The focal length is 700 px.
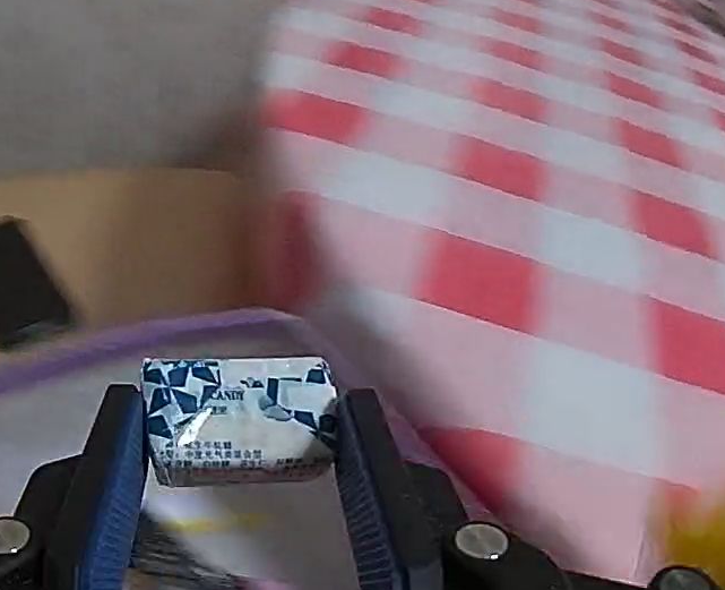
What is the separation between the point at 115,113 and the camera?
45.44 inches

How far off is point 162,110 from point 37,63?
0.798 ft

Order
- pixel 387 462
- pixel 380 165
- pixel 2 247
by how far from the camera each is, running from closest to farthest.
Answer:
pixel 387 462 → pixel 380 165 → pixel 2 247

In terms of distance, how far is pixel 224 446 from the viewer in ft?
0.384

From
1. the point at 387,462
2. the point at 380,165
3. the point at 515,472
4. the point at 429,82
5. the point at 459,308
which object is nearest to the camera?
the point at 387,462

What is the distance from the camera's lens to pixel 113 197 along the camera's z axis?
28.56 inches

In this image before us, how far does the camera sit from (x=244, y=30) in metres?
1.135

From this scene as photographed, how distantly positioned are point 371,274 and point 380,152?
0.113 m

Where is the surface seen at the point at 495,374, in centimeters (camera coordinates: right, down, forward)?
(5.3, 3.1, 27.1)

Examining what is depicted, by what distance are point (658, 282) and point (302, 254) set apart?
0.610 ft

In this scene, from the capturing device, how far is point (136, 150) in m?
1.219

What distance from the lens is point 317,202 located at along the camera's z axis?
13.45 inches

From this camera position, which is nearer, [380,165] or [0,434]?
[0,434]

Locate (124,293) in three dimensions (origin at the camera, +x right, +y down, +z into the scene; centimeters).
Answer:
(-21.7, 0.1, 61.4)

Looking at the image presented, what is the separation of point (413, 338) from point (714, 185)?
0.306m

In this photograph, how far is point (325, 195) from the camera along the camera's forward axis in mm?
346

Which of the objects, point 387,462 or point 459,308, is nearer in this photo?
point 387,462

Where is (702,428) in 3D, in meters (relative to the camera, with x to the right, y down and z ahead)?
(0.145, 0.058, 0.265)

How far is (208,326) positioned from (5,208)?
0.520 metres

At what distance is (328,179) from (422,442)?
15.9 centimetres

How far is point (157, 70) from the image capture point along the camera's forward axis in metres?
1.131

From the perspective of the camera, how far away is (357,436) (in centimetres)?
10.6
